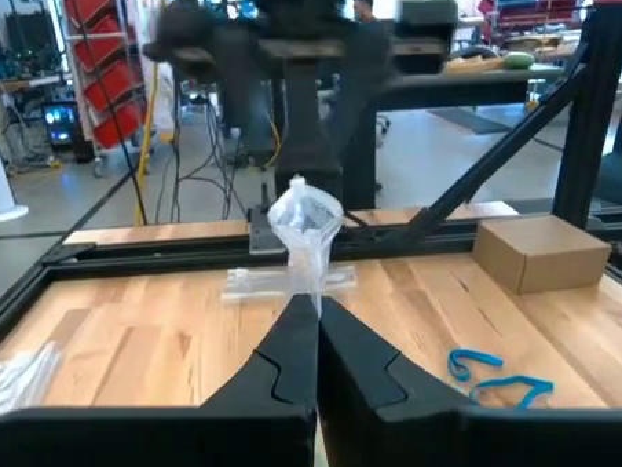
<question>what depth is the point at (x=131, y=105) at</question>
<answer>358.4 cm</answer>
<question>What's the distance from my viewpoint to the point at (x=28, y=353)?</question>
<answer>45.4 cm</answer>
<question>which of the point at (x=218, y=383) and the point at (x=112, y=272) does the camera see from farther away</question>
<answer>the point at (x=112, y=272)</answer>
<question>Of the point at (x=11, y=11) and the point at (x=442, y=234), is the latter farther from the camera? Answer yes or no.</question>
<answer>no</answer>
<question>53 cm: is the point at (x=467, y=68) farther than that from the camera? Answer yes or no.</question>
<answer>yes</answer>
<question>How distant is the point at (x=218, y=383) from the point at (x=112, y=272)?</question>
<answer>28.8 cm</answer>
